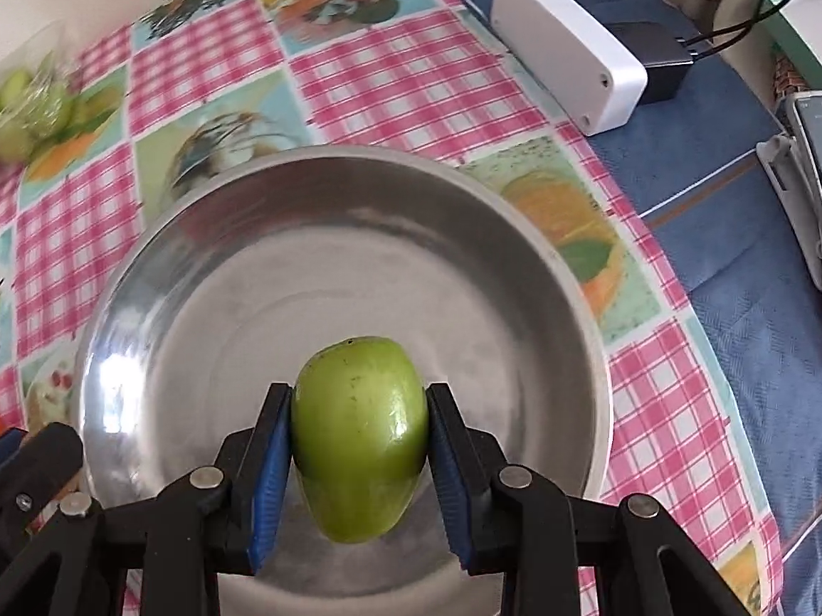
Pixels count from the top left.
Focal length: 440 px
In this photo, of the steel bowl and the green mango-like fruit located at (x=358, y=422), the more distant one is the steel bowl.
The true width of the green mango-like fruit located at (x=358, y=422) is 3 cm.
